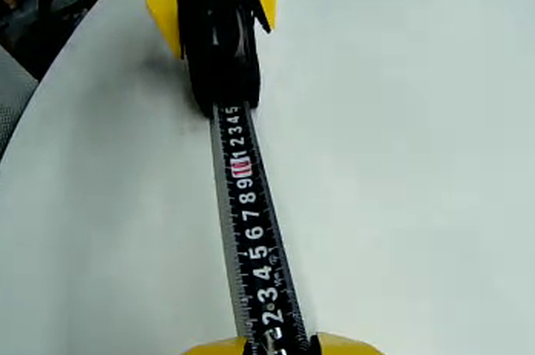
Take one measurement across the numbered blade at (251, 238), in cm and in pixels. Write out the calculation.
Physical size ~ 2.5 cm
Opposite edges: (226, 245), (278, 231)
Apparent size = sqrt((278 - 226)**2 + (245 - 231)**2) = 54 px
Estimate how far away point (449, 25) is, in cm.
30.6
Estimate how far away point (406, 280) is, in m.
0.140
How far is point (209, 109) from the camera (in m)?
0.205
